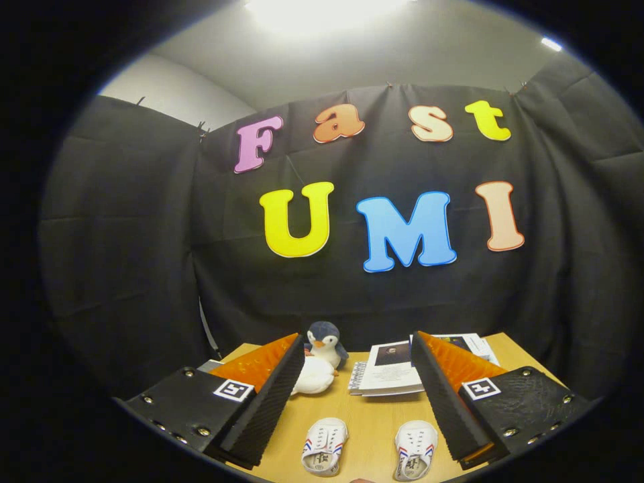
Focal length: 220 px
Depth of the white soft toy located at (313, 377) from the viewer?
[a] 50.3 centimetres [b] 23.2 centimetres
a
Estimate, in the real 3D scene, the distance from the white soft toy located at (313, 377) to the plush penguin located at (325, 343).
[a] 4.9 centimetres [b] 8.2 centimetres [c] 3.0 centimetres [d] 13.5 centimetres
d
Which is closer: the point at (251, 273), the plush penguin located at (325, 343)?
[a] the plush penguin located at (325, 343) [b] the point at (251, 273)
a
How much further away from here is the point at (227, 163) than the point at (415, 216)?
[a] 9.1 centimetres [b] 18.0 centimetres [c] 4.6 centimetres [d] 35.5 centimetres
d
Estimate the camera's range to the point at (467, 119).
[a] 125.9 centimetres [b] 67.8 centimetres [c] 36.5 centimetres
b
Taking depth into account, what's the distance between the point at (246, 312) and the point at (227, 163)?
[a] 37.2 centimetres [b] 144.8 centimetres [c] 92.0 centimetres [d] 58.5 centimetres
c
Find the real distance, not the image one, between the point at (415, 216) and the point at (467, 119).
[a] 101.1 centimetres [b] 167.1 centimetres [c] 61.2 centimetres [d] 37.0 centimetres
c
